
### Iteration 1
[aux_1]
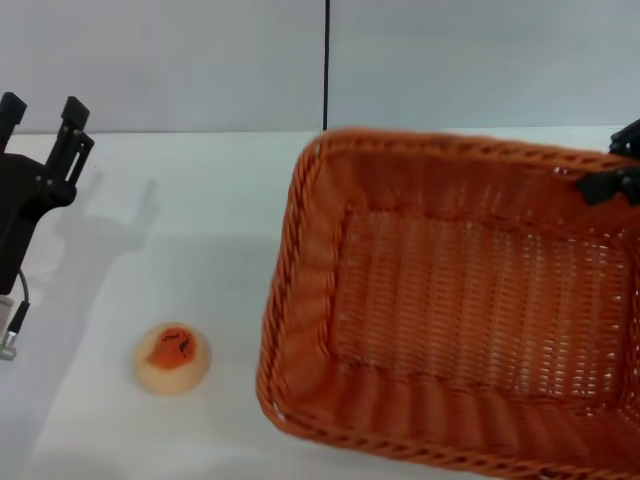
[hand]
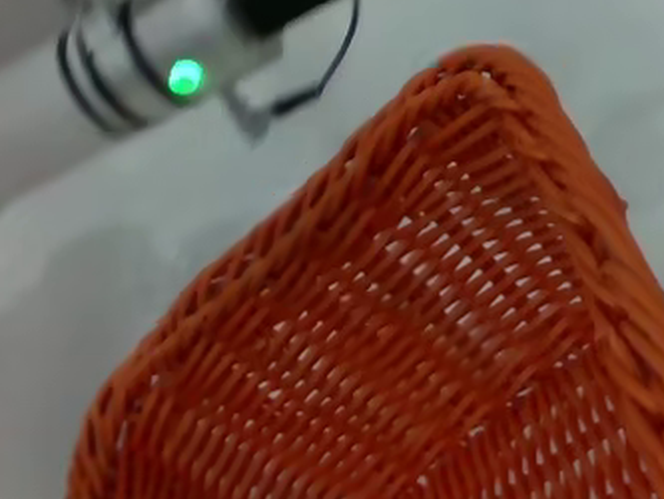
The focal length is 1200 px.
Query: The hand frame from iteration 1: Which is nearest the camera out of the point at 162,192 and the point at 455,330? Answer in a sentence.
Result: I'd say the point at 455,330.
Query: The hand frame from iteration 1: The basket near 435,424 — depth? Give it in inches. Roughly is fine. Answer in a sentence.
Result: It's 19 in away.

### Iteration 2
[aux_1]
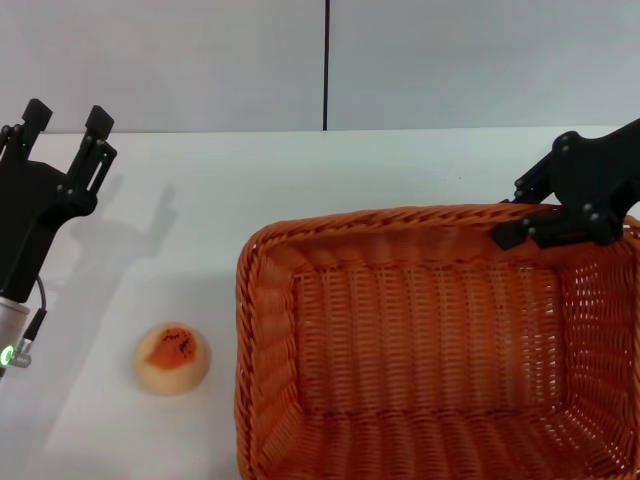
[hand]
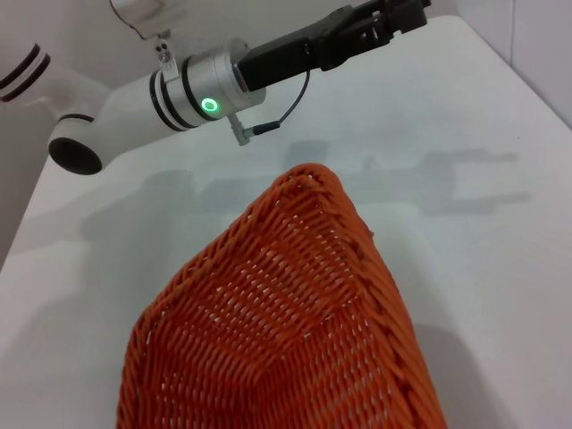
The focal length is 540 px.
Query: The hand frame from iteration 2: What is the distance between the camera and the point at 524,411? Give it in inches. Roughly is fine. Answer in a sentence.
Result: It's roughly 13 in from the lens.
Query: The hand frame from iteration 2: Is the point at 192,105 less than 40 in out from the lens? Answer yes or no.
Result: yes
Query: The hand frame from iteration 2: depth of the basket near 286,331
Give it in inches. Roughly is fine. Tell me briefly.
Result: Depth: 16 in.
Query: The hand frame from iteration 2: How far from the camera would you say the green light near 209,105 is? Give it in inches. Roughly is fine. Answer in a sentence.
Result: It's roughly 17 in from the lens.
